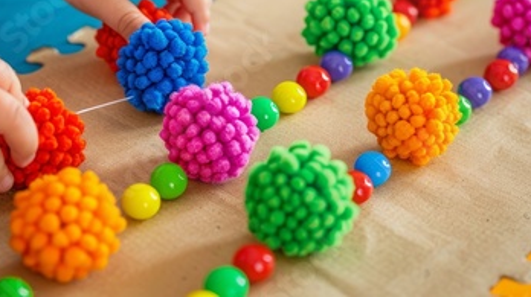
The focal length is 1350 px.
- Please report the distance between the lens and the pink textured ball seen at (209, 131). Answer in inches. Round it.
- 19 inches.
- Would the pink textured ball seen at (209, 131) make it through a 3.5 inches-wide passage? Yes or no?
- Yes.
- What's the range from the camera to the yellow textured ball seen at (66, 224) in inches? Round it.
- 18 inches.
- In this image, is the bumpy plastic ball seen at (301, 200) narrower than 0.7 inches? Yes or no?
- No.
- how far is it the red textured ball seen at (49, 137) to the yellow textured ball seen at (66, 224)
Answer in inches. Round it.
- 2 inches.
- Check whether the width of the blue textured ball seen at (160, 63) is under 3 inches. Yes or no?
- Yes.
- Need to know the nearer one: the bumpy plastic ball seen at (301, 200) or the blue textured ball seen at (160, 63).
- The bumpy plastic ball.
